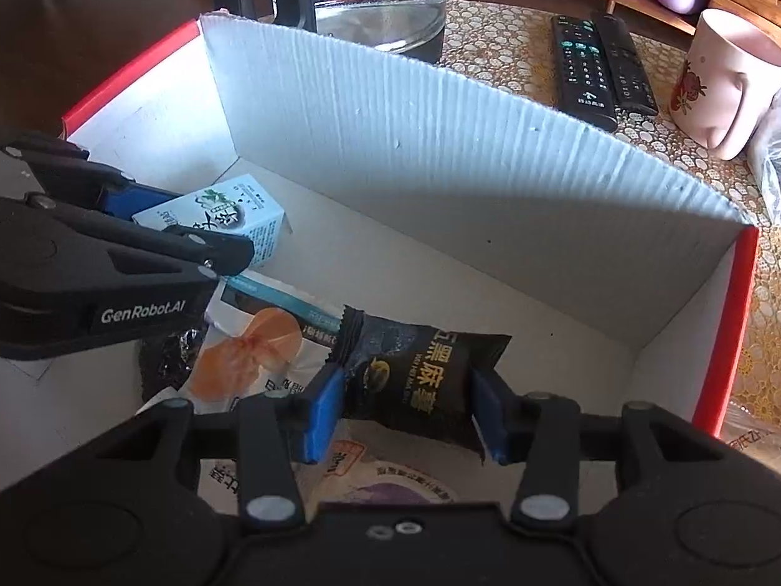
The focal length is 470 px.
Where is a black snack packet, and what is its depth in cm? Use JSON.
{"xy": [407, 373], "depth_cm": 14.5}
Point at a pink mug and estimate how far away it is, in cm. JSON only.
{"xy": [736, 70], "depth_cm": 24.3}
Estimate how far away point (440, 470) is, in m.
0.187
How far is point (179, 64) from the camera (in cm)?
21.0
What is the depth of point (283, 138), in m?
0.249
